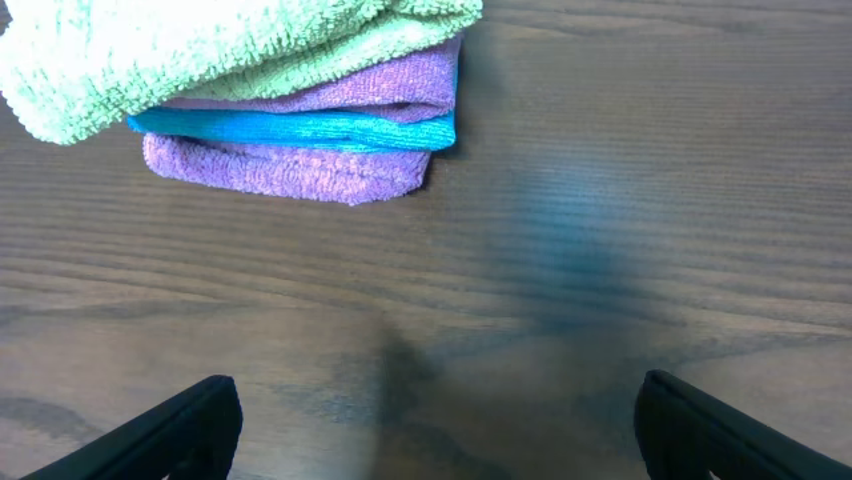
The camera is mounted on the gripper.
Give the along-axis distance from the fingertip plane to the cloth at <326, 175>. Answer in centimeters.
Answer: about 14cm
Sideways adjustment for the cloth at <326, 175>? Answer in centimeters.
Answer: left 5cm
